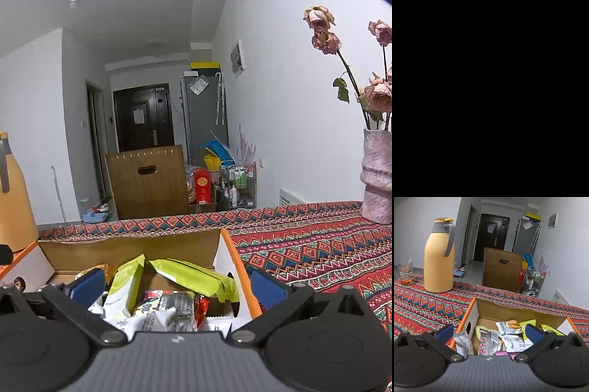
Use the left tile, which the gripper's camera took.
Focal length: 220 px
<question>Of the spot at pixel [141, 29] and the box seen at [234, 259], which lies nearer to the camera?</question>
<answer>Should be the box seen at [234, 259].</answer>
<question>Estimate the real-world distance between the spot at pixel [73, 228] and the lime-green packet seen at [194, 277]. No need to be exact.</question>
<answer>Around 45 cm, point to point.</answer>
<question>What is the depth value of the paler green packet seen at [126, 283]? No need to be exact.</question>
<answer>Somewhere near 27 cm.</answer>
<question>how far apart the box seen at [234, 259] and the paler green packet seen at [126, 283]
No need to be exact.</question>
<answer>About 15 cm.</answer>
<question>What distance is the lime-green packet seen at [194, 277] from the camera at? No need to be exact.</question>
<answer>Somewhere near 25 cm.</answer>
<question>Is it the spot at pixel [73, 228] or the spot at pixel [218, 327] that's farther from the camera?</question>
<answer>Farther: the spot at pixel [73, 228]</answer>
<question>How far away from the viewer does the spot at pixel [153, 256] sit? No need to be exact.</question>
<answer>Roughly 34 cm from the viewpoint.</answer>
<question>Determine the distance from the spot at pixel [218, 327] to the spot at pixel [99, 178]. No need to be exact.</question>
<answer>Estimated: 368 cm.</answer>
